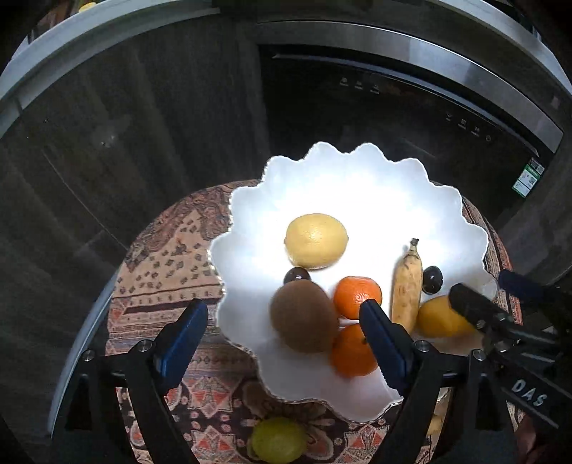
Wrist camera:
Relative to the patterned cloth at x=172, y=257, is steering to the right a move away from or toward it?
Away from
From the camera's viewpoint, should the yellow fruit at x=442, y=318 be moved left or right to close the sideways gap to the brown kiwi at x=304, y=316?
Left
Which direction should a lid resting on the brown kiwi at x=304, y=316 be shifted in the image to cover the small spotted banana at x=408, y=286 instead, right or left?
Right
